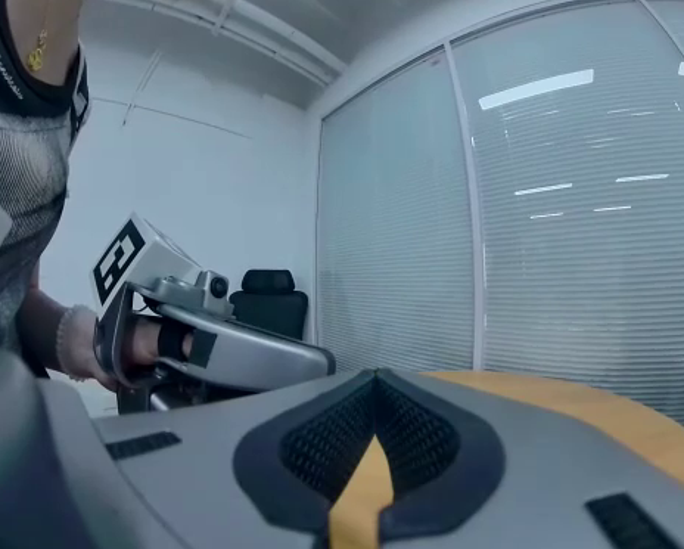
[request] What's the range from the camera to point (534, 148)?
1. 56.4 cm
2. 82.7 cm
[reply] 1
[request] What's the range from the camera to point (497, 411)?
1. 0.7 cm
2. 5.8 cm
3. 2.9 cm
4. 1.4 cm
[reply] 2
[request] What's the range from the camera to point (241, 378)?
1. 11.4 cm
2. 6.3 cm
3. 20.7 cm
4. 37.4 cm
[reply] 1
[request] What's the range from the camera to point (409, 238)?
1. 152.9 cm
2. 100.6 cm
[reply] 2
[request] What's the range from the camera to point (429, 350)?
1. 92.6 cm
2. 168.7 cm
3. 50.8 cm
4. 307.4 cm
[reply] 1
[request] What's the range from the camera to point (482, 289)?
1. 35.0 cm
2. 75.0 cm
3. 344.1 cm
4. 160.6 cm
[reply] 2
